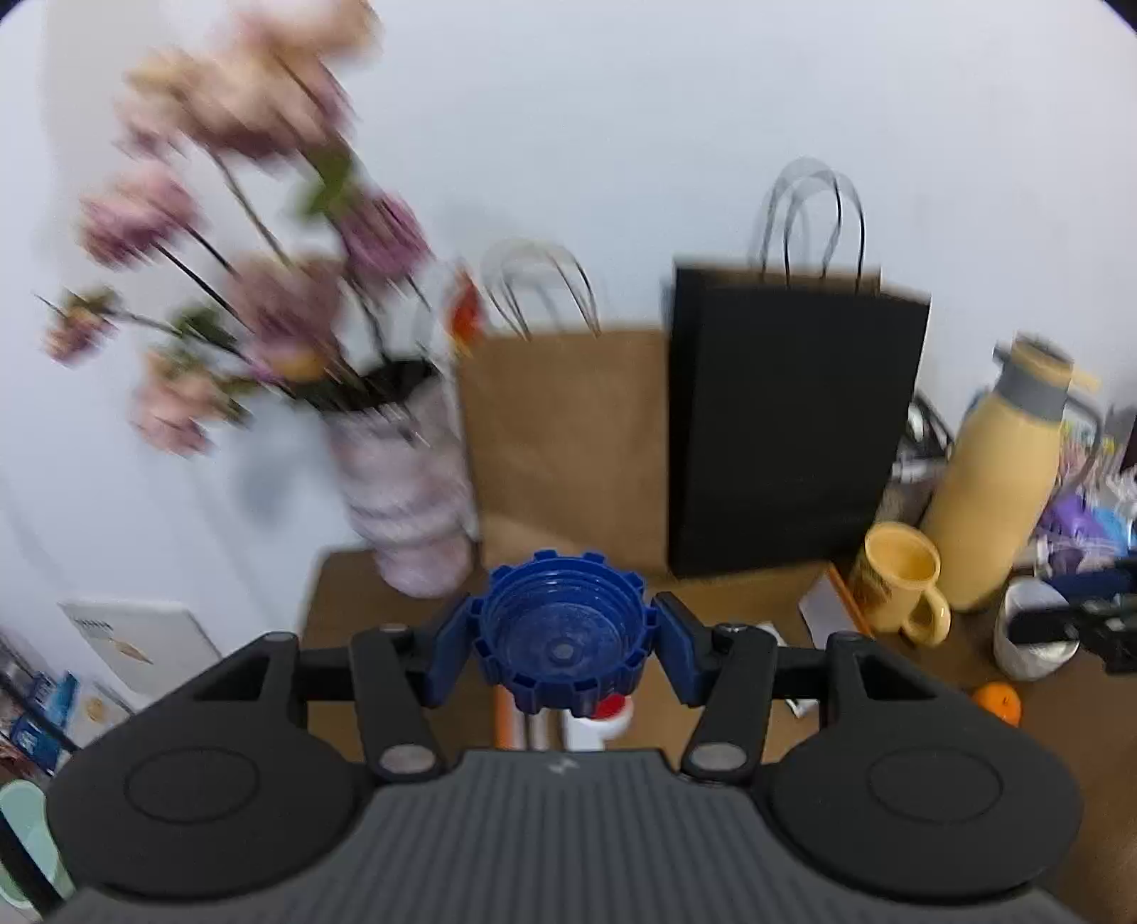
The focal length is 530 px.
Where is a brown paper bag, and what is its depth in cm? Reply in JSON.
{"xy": [566, 415], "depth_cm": 52.2}
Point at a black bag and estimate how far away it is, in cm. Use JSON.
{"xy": [791, 373], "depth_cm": 46.0}
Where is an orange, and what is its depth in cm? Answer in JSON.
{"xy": [996, 697], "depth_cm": 35.0}
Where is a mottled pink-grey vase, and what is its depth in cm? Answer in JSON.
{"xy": [400, 460], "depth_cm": 46.0}
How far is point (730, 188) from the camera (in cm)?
45.2
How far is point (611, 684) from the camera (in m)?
0.125
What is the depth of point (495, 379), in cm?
51.4
